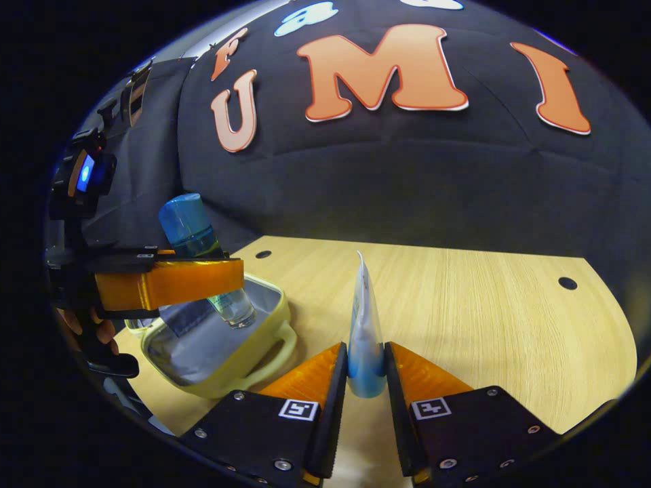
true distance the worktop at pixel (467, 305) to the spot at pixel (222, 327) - 47.5 cm
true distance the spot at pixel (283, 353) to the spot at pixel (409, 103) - 55.2 cm
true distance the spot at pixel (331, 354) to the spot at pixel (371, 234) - 49.7 cm
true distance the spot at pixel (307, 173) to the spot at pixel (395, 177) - 23.2 cm
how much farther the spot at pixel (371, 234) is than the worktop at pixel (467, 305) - 27.6 cm
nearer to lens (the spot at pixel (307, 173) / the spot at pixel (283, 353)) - The spot at pixel (283, 353)
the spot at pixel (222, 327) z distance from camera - 37.7 cm
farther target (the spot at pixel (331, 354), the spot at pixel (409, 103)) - The spot at pixel (409, 103)
